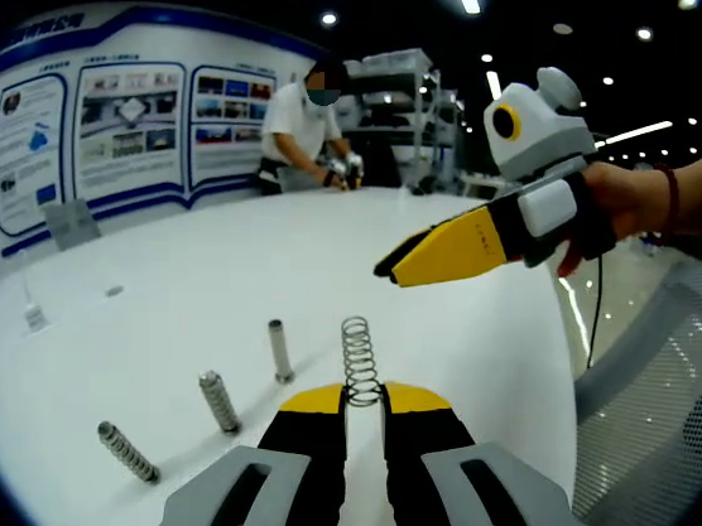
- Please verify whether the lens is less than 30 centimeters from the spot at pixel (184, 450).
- Yes
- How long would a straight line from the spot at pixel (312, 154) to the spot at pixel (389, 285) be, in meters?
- Straight line: 1.348 meters.
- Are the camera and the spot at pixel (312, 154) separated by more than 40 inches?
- Yes
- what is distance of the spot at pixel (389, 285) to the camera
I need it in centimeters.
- Estimated at 38.3 centimeters.
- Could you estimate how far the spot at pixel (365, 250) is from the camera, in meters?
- The camera is 0.533 meters from the spot at pixel (365, 250).
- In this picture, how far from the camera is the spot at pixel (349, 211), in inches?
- Around 35.8 inches.
